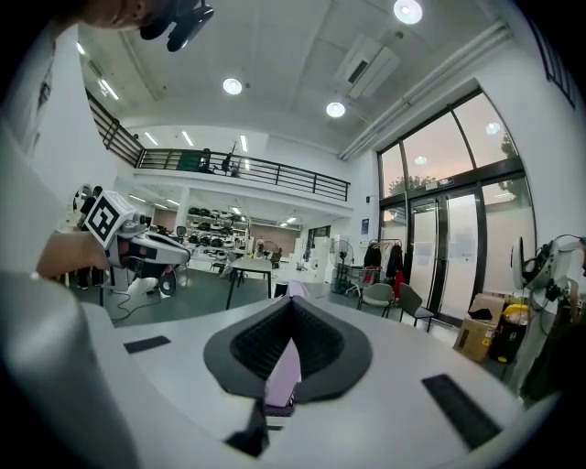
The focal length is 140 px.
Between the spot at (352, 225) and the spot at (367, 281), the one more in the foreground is the spot at (367, 281).
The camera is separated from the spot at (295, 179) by 4.37m.
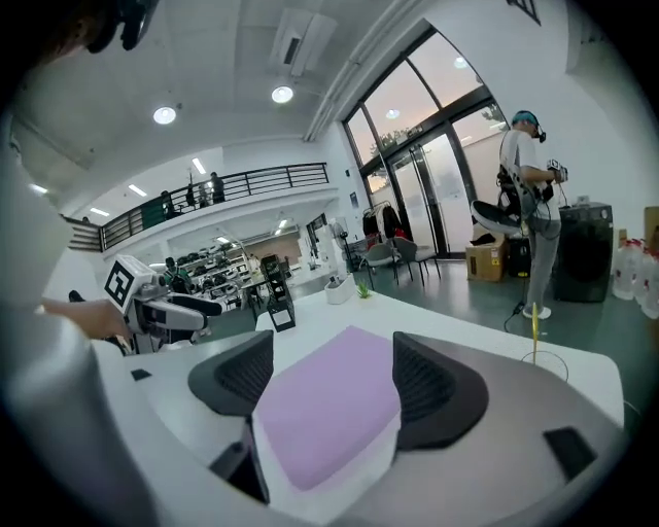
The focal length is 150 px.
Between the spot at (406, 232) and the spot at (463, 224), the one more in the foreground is the spot at (463, 224).
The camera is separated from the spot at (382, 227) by 3.25m.
